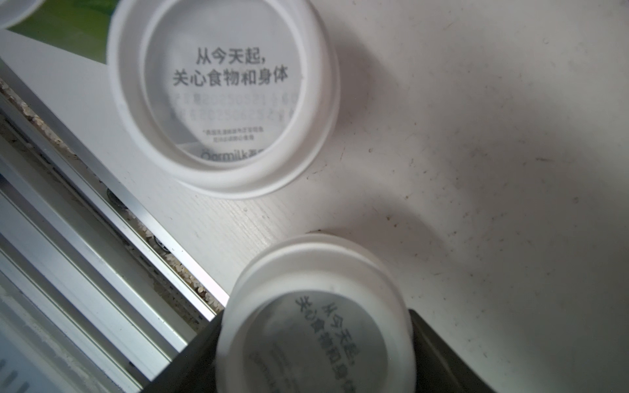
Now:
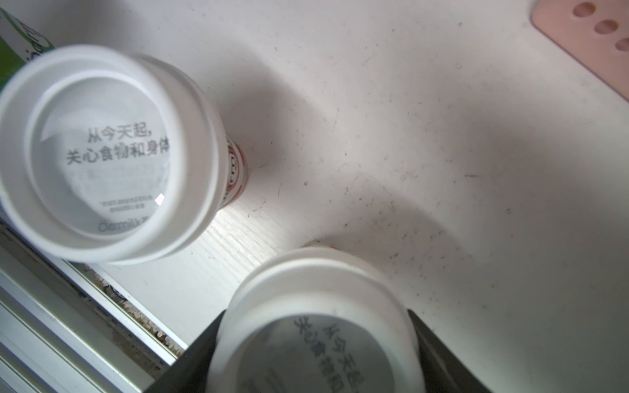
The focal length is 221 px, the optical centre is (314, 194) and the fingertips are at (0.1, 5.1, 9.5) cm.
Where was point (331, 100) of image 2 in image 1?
[407, 65]
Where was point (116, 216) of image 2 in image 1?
[220, 147]
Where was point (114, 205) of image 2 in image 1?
[218, 134]
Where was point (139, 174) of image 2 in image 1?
[249, 104]
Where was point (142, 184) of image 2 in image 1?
[252, 115]
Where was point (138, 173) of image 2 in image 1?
[247, 103]
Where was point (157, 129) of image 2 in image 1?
[274, 56]
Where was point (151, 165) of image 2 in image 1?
[263, 95]
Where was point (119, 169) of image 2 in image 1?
[227, 96]
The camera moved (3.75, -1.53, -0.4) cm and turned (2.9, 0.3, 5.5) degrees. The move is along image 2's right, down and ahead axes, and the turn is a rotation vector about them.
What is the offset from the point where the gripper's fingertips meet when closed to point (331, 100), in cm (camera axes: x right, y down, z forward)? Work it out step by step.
Same point in image 1: (407, 65)
Lens distortion: small
Corrected for the turn = (407, 65) rotated by (-2.9, -0.3, -5.5) degrees = (391, 72)
Shift in x = 391 - 331 = 60 px
Pixels from centre = 391 - 314 = 77 px
Depth = (focal length · move right - pixels from centre · move ahead) / shift = (221 · 3.75 - 77 · (-0.4)) / 60 = (828.75 - (-30.8)) / 60 = 859.55 / 60 = 14.3 cm
Right of the camera ≈ 1.1 cm
Down from the camera ≈ -5.7 cm
Offset = (right, down, depth) - fingertips = (1.1, -5.7, 14.3) - (0.1, 5.1, 9.5) = (1.0, -10.8, 4.8) cm
Between the fingers? no
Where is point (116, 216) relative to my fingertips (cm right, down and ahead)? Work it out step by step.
Same point in image 1: (220, 147)
Lens distortion: small
Corrected for the turn = (220, 147) rotated by (-2.9, -0.3, -5.5) degrees = (216, 168)
Shift in x = 216 - 116 = 100 px
Pixels from centre = 216 - 314 = -98 px
Depth = (focal length · move right - pixels from centre · move ahead) / shift = (221 · 3.75 - (-98) · (-0.4)) / 100 = (828.75 - 39.2) / 100 = 789.55 / 100 = 7.9 cm
Right of the camera = (x - centre x) · depth / focal length = (116 - 314) · 7.9 / 221 = -7.1 cm
Down from the camera = (y - centre y) · depth / focal length = (216 - 194) · 7.9 / 221 = 0.8 cm
Offset = (right, down, depth) - fingertips = (-7.1, 0.8, 7.9) - (0.1, 5.1, 9.5) = (-7.2, -4.3, -1.6) cm
Between the fingers? no
